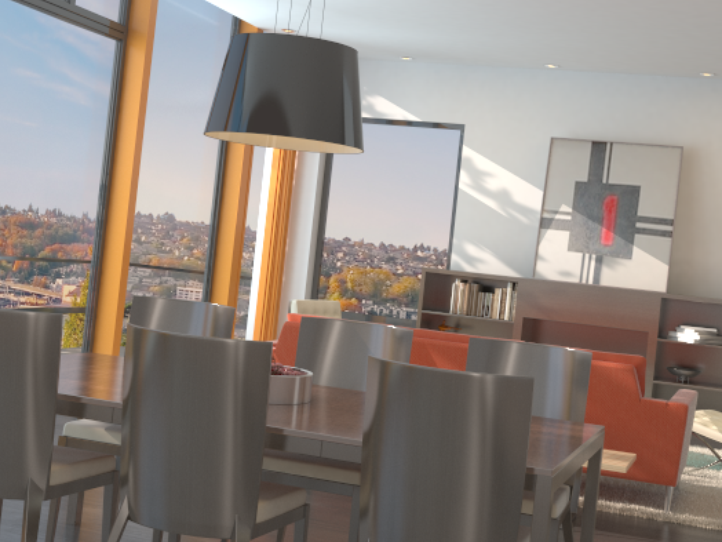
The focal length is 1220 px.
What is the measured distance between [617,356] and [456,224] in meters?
5.28

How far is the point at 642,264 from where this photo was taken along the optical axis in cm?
1089

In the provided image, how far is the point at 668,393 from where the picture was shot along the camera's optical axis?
36.0 feet

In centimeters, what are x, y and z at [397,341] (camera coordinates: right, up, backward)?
(15, -28, -488)

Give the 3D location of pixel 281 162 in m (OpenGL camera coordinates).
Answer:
(-0.78, 1.07, -11.98)

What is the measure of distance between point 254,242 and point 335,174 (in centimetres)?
121

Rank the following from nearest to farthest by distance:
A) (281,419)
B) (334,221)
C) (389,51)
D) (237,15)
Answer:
(281,419), (237,15), (389,51), (334,221)

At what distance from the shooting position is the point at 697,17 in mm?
8565

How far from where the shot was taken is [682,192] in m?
11.1

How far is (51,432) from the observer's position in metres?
3.79

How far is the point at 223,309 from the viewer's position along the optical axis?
5.13 meters

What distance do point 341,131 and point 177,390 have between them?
3.61 feet

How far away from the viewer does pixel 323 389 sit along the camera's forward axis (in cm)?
470

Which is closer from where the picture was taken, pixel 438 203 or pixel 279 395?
pixel 279 395

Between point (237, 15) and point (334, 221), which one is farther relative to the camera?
point (334, 221)

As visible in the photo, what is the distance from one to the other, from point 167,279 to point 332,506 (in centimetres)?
459

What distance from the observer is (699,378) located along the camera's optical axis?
35.7 feet

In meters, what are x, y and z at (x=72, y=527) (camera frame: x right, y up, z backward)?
(-1.19, -1.05, -5.07)

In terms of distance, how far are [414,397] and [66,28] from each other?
589 centimetres

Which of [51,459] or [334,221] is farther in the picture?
[334,221]

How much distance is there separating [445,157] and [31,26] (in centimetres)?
495

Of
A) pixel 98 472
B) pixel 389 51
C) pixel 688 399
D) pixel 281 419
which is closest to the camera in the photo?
pixel 281 419

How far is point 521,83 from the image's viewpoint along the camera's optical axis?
11.6 m
